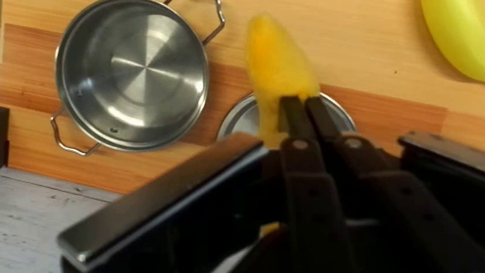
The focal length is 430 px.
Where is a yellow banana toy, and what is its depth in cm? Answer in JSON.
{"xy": [459, 16], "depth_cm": 24.1}
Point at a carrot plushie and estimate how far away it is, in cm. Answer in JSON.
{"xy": [276, 68], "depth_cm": 17.9}
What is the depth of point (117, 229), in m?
0.089
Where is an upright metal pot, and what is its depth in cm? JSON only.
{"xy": [130, 74], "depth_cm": 29.9}
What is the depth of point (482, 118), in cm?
27.6
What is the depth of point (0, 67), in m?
0.316
